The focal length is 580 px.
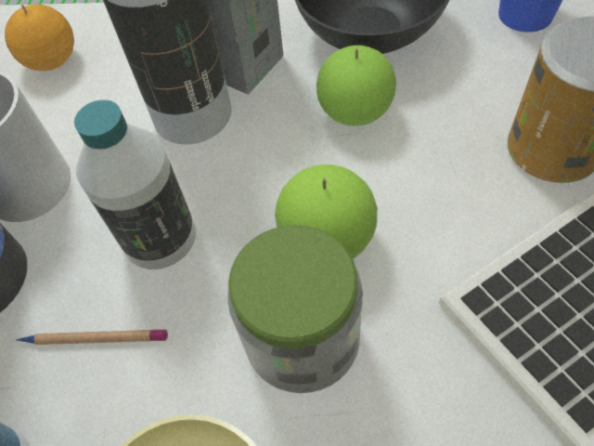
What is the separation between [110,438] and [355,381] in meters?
0.173

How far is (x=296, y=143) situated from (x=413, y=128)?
0.344 ft

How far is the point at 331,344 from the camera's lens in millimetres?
340

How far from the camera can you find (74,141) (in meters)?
0.543

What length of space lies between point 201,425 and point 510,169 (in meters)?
0.319

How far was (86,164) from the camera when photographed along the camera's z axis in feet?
1.229

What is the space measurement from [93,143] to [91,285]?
0.149m

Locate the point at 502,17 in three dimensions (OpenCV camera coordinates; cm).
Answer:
(20.2, -20.3, 58.3)

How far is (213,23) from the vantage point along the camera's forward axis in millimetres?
504

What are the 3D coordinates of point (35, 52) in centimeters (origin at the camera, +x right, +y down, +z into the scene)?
(-25.5, -16.6, 55.7)

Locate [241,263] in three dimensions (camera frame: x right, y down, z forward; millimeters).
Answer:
(-34, 24, 351)

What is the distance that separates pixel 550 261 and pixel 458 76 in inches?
8.26

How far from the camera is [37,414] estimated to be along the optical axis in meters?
0.407

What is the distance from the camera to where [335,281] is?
0.341 metres

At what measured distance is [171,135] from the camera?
1.720ft

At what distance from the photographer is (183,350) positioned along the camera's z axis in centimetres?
42.6

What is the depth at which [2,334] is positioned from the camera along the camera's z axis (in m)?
0.442
